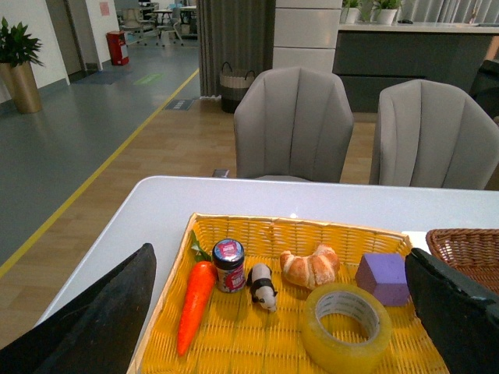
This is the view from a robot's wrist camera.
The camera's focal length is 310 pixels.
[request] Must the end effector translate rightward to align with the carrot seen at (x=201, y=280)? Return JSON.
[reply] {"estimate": false}
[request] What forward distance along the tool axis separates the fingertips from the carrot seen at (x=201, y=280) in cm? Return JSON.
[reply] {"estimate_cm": 26.0}
